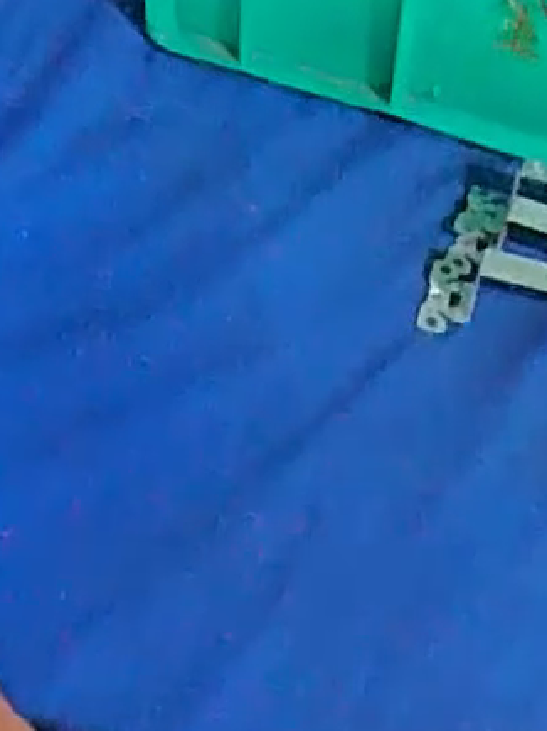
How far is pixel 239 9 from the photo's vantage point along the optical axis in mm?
481

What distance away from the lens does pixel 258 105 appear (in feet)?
1.575

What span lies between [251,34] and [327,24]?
3.6 cm

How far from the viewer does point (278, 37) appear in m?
0.484

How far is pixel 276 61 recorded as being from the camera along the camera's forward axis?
1.594ft

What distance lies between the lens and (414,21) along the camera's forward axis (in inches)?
17.57

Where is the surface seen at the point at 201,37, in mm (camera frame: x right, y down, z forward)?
(-31, -143, 494)

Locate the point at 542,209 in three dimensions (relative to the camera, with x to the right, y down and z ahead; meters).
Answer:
(0.101, -0.058, 0.413)

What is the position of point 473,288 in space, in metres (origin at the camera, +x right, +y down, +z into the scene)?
(0.077, -0.029, 0.425)

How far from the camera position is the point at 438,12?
0.439 metres

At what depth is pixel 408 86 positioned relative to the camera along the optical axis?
0.471m

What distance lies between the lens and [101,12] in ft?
1.686

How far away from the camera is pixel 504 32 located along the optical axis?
1.423 ft

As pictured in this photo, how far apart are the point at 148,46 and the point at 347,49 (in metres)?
0.089
